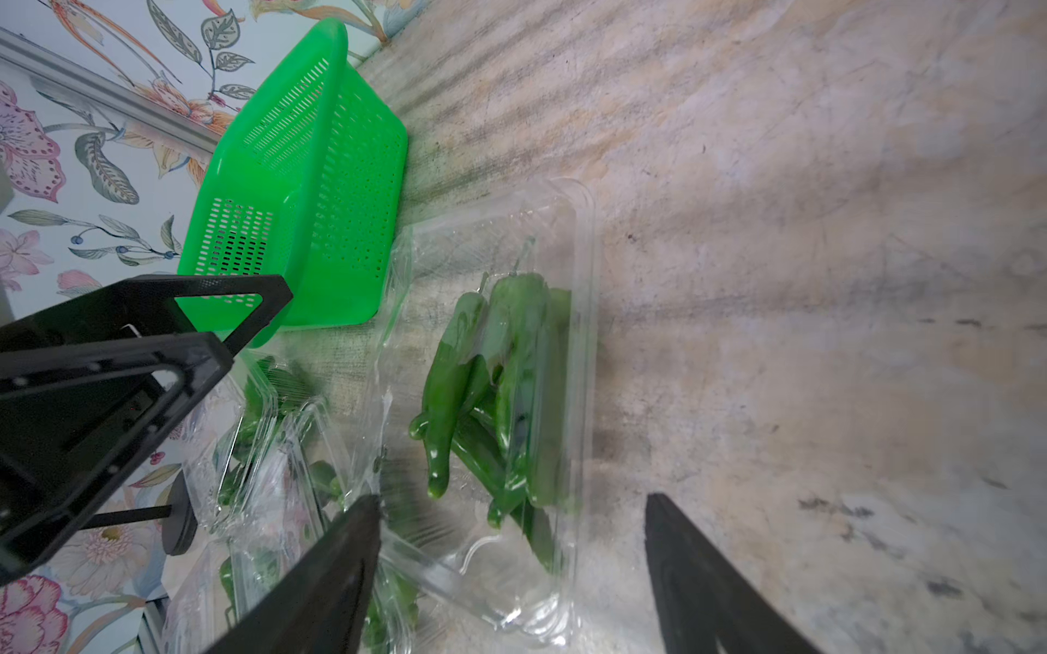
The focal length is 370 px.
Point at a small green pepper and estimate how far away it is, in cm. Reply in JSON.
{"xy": [449, 371], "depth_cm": 18.2}
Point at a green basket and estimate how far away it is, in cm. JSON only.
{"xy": [289, 180], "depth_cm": 52.2}
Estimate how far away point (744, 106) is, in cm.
18.2
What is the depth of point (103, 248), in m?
0.570
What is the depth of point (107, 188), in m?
0.576
